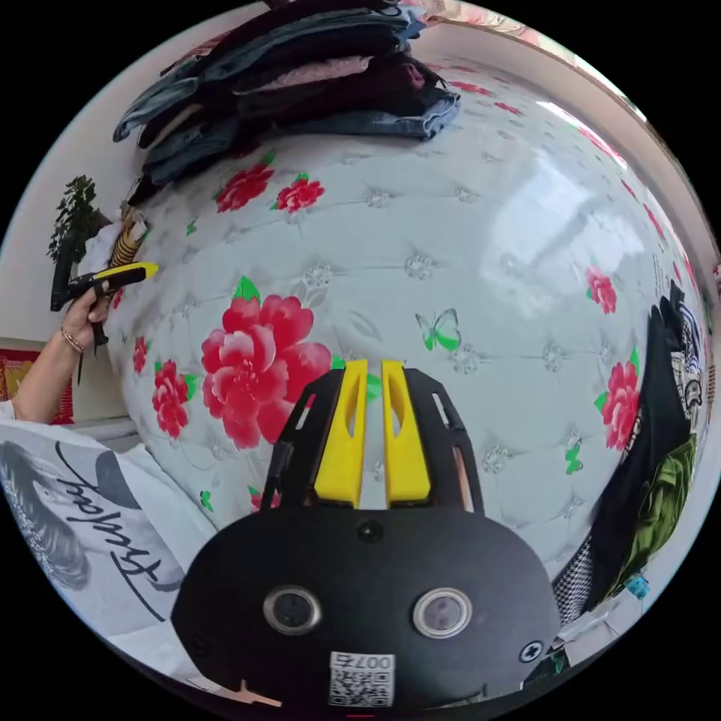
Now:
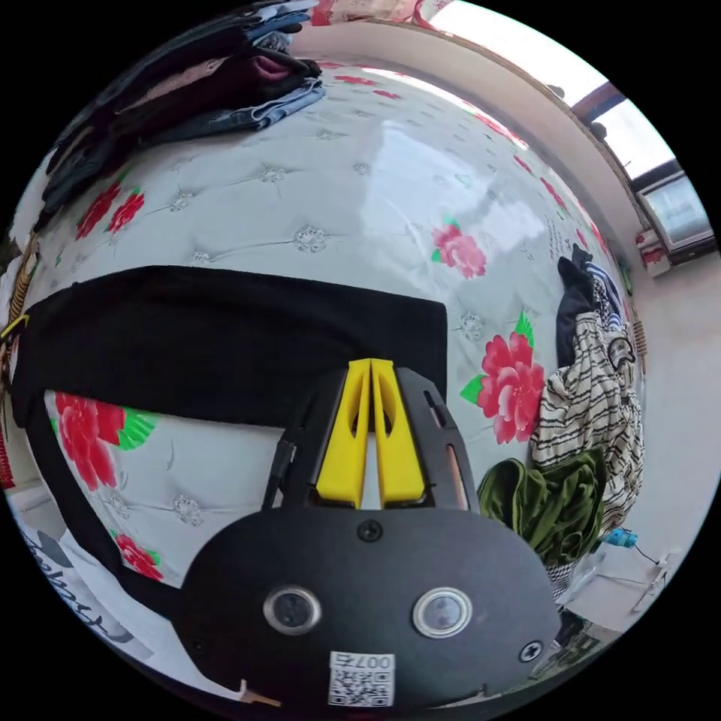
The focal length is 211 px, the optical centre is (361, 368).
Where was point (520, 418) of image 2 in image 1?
[621, 431]
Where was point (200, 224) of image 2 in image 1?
[415, 227]
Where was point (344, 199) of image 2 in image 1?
[529, 232]
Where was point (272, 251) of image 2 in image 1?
[488, 269]
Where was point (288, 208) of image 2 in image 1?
[492, 232]
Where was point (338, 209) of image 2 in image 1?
[527, 242]
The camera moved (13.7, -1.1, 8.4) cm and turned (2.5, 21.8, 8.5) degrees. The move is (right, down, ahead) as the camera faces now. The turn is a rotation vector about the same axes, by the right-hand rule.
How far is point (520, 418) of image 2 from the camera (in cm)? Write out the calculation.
Match in image 1: (621, 431)
Lens distortion: too large to triangulate
Estimated depth ≈ 23.7 cm
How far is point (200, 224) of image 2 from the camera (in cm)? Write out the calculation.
Match in image 1: (415, 227)
Lens distortion: too large to triangulate
Estimated depth ≈ 16.9 cm
